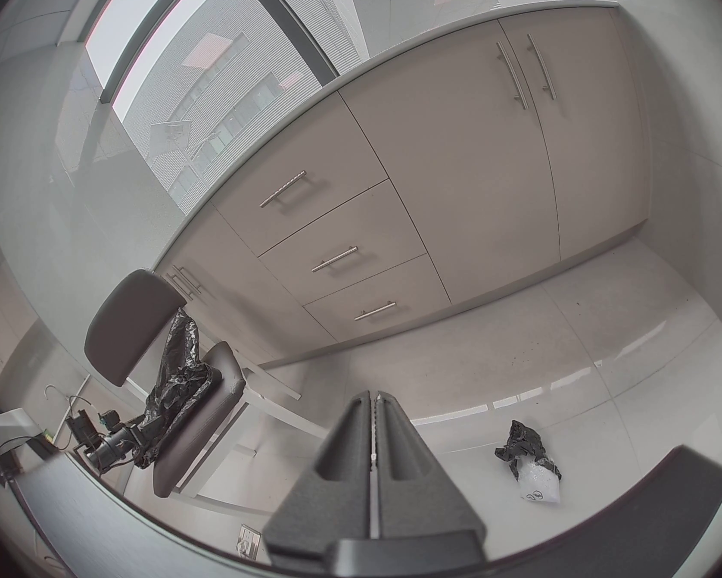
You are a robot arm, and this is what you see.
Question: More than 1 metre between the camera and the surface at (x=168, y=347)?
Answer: No.

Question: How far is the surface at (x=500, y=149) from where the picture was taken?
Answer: Around 0.381 metres.

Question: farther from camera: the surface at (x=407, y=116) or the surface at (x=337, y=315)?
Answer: The surface at (x=337, y=315).

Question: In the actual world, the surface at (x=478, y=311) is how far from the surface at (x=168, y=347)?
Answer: Around 1.022 metres.

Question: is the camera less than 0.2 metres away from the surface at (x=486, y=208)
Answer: No.

